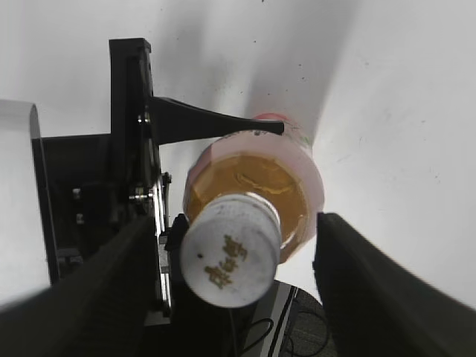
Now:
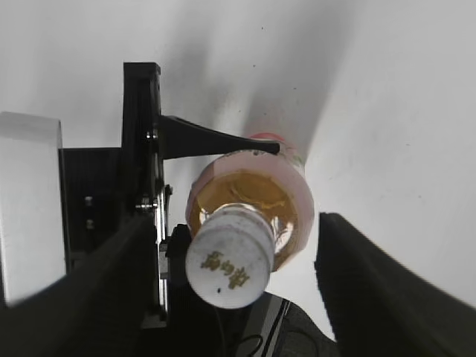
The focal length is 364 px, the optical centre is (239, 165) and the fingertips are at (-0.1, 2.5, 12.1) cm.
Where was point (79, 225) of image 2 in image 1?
[68, 220]
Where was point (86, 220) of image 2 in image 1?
[76, 214]
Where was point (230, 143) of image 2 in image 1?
[230, 125]
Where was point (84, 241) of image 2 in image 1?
[75, 236]
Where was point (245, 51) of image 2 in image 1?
[245, 26]
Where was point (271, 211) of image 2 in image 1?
[276, 197]
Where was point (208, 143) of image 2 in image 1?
[206, 125]
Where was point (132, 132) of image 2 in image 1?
[122, 116]
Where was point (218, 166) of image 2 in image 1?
[216, 149]
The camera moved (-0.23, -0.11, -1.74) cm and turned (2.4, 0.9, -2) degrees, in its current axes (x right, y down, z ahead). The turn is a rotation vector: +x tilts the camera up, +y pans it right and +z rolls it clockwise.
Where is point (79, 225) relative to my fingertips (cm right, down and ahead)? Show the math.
Same point in image 1: (68, 220)
Lens distortion: small
With the camera's turn undone = (68, 220) rotated by (-2.4, -0.9, 2) degrees = (58, 230)
Parallax in x = 58 - 79 = -21 px
Pixels from centre = 58 - 239 = -181 px
Depth = (focal length × move right - pixels from centre × move ahead) / parallax = (364 × (-0.23) - (-181) × (-1.74)) / (-21) = (-83.72 - 314.94) / (-21) = -398.66 / (-21) = 19.0 cm
Right of the camera = (x - centre x) × depth / focal length = (79 - 239) × 19.0 / 364 = -8.4 cm
Down from the camera = (y - centre y) × depth / focal length = (225 - 165) × 19.0 / 364 = 3.1 cm
From the fingertips = (right, down, depth) - fingertips = (-8.4, 3.1, 19.0) - (-0.1, 2.5, 12.1) = (-8.3, 0.6, 6.9) cm
Between the fingers? no
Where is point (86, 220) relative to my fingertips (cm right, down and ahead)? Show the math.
Same point in image 1: (76, 214)
Lens distortion: small
With the camera's turn undone = (76, 214) rotated by (-2.4, -0.9, 2) degrees = (66, 224)
Parallax in x = 66 - 86 = -20 px
Pixels from centre = 66 - 239 = -173 px
Depth = (focal length × move right - pixels from centre × move ahead) / parallax = (364 × (-0.23) - (-173) × (-1.74)) / (-20) = (-83.72 - 301.02) / (-20) = -384.74 / (-20) = 19.2 cm
Right of the camera = (x - centre x) × depth / focal length = (86 - 239) × 19.2 / 364 = -8.1 cm
Down from the camera = (y - centre y) × depth / focal length = (220 - 165) × 19.2 / 364 = 2.9 cm
From the fingertips = (right, down, depth) - fingertips = (-8.1, 2.9, 19.2) - (-0.1, 2.5, 12.1) = (-8.0, 0.4, 7.1) cm
Between the fingers? no
